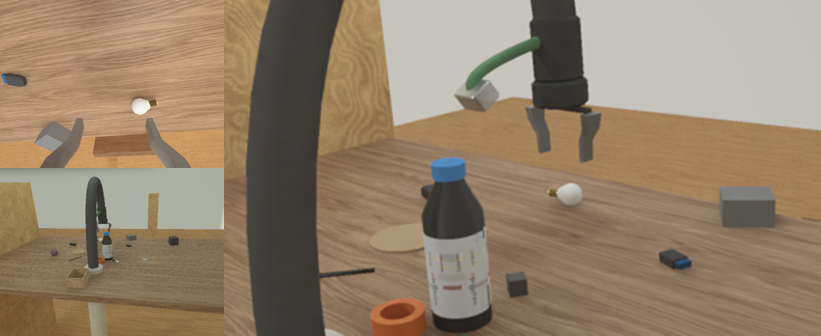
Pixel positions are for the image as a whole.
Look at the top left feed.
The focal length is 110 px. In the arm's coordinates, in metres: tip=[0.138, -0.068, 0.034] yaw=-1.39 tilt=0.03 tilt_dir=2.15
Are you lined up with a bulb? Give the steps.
Bulb: pixel (143, 105)
Going straight down, the gripper lands at: (115, 81)
Gap right in the image ≈ 0.049 m
Gap up in the image ≈ -0.034 m
Image right, in the arm's axes = (cos(yaw), sin(yaw)) = (cos(-1.39), sin(-1.39)) = (0.180, -0.984)
Image up, in the arm's axes = (-sin(yaw), cos(yaw)) = (0.984, 0.180)
Move = gap right × image right + gap up × image up = 0.049 × (0.180, -0.984) + (-0.034) × (0.984, 0.180) = (-0.025, -0.054) m
New position = tip + move = (0.138, -0.068) + (-0.025, -0.054) = (0.113, -0.122) m
Length of the move = √((-0.025)² + (-0.054)²) = 0.060 m
Lined up (within 0.02 m)? 0.060 ≥ 0.02, so no
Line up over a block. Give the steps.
Block: pixel (52, 136)
Going straight down, the gripper lands at: (115, 81)
Gap right in the image ≈ -0.138 m
Gap up in the image ≈ -0.124 m
Image right, in the arm's axes = (cos(yaw), sin(yaw)) = (cos(-1.39), sin(-1.39)) = (0.180, -0.984)
Image up, in the arm's axes = (-sin(yaw), cos(yaw)) = (0.984, 0.180)
Move = gap right × image right + gap up × image up = -0.138 × (0.180, -0.984) + (-0.124) × (0.984, 0.180) = (-0.147, 0.113) m
New position = tip + move = (0.138, -0.068) + (-0.147, 0.113) = (-0.009, 0.045) m
Length of the move = √((-0.147)² + 0.113²) = 0.185 m
Lined up already (within 0.02 m)? 0.185 ≥ 0.02, so no
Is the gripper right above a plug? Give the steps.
Plug: pixel (14, 79)
Going straight down, the gripper lands at: (115, 81)
Gap right in the image ≈ -0.171 m
Gap up in the image ≈ 0.009 m
Image right, in the arm's axes = (cos(yaw), sin(yaw)) = (cos(-1.39), sin(-1.39)) = (0.180, -0.984)
Image up, in the arm's axes = (-sin(yaw), cos(yaw)) = (0.984, 0.180)
Move = gap right × image right + gap up × image up = -0.171 × (0.180, -0.984) + 0.009 × (0.984, 0.180) = (-0.022, 0.170) m
New position = tip + move = (0.138, -0.068) + (-0.022, 0.170) = (0.116, 0.102) m
Length of the move = √((-0.022)² + 0.170²) = 0.171 m
Lined up (within 0.02 m)? 0.171 ≥ 0.02, so no
